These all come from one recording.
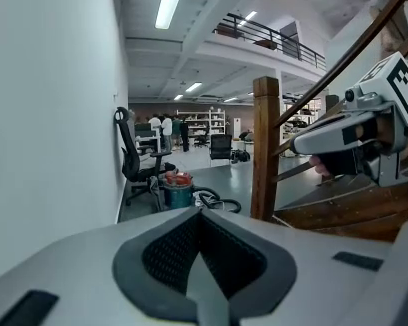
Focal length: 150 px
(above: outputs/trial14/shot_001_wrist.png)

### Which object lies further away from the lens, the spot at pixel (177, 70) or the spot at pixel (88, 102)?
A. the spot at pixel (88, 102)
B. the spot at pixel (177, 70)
B

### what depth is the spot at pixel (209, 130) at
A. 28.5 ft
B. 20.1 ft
B

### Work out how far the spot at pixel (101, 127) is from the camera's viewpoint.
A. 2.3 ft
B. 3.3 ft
B

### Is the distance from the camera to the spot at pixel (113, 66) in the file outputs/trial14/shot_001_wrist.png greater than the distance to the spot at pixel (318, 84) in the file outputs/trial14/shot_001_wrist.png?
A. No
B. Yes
B

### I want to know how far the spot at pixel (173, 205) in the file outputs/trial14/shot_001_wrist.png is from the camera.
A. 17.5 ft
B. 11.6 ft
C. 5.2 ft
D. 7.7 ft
C

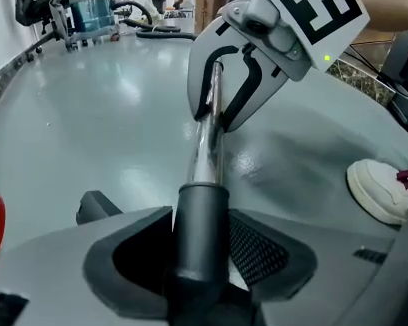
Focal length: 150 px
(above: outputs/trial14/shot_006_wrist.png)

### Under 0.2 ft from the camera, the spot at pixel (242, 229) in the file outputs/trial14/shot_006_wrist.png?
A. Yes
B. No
B

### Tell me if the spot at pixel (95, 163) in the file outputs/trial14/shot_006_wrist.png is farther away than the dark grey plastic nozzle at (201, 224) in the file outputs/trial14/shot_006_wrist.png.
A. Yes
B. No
A

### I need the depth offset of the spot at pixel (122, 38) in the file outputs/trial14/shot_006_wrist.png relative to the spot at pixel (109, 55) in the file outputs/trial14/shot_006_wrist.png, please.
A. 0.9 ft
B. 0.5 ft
A

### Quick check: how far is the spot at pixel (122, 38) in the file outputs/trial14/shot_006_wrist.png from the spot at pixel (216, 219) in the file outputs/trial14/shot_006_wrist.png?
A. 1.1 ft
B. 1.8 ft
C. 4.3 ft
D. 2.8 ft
C

